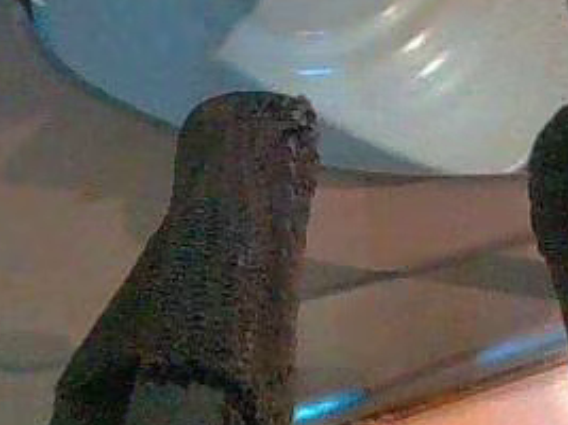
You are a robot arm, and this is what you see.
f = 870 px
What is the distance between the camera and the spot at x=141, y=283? Around 0.072 m.
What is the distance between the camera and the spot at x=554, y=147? Around 0.094 m.
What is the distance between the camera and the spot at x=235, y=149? Around 0.088 m.
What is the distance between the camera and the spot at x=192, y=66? Around 0.235 m.
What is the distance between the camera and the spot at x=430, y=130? Around 0.239 m.
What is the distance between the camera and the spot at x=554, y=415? Around 0.131 m.
